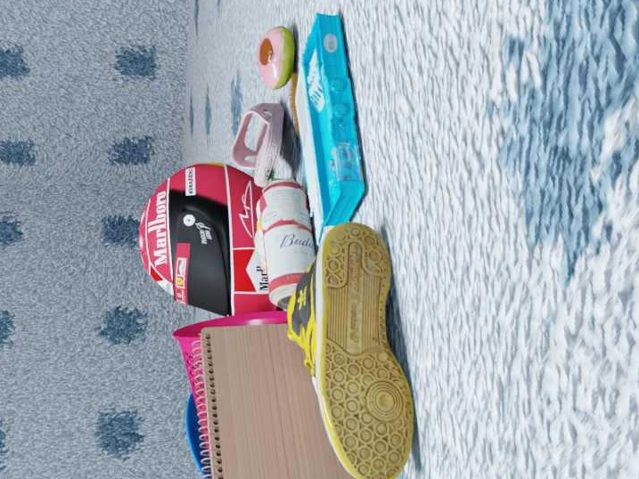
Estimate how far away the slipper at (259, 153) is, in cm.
122.6
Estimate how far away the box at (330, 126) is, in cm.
94.5
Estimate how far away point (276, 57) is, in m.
1.163
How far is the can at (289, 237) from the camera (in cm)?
108.1
